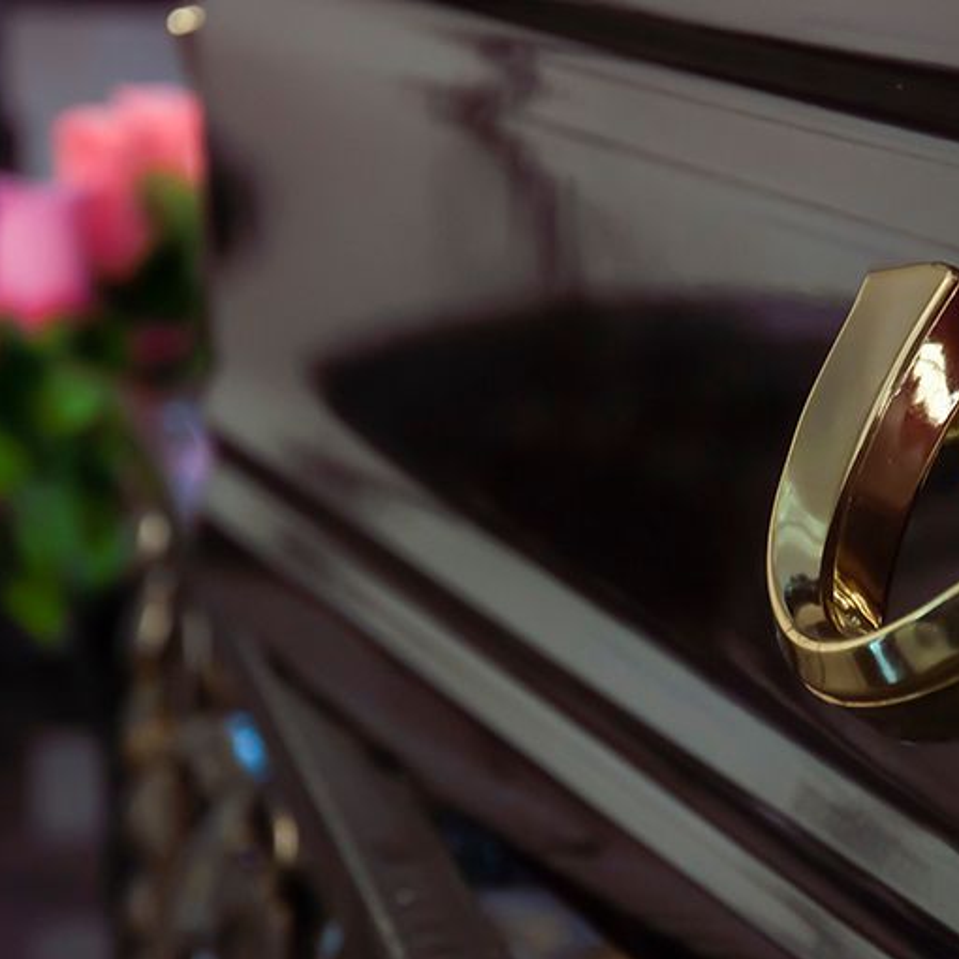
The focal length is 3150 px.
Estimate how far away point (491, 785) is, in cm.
100.3
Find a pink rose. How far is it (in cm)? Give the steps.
Location: (125, 164)
Opposite edges: (91, 260), (155, 85)
Size in the image = sqrt((155 - 91)**2 + (260 - 85)**2) = 186 px
Real size ~ 11.4 cm
Distance from the camera = focal length * real size / size in the image = 3150 * 11.4 / 186 = 193.1 cm
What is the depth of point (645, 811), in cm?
93.4
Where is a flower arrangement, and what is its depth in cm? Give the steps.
Location: (25, 333)
Opposite edges: (17, 621), (70, 110)
Size in the image = sqrt((70 - 17)**2 + (621 - 110)**2) = 514 px
Real size ~ 32.0 cm
Distance from the camera = focal length * real size / size in the image = 3150 * 32.0 / 514 = 196.1 cm
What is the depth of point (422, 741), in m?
1.048
